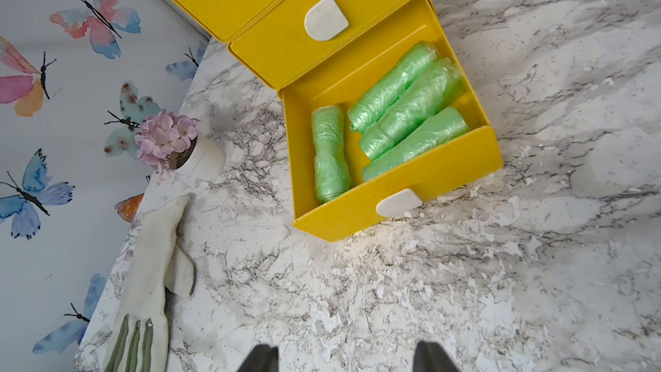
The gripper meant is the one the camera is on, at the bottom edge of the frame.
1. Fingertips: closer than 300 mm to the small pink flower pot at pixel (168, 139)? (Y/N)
N
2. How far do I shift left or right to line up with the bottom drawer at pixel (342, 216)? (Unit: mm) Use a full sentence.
The lateral move that lines the hand up with the bottom drawer is 4 mm right.
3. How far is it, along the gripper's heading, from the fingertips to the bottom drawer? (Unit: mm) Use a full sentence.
Measured along the approach axis, the fingertips are short of the bottom drawer by 197 mm.
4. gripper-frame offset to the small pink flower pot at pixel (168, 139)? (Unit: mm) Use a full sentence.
The hand-frame displacement from the fingertips to the small pink flower pot at pixel (168, 139) is 229 mm left, 69 mm down and 354 mm forward.
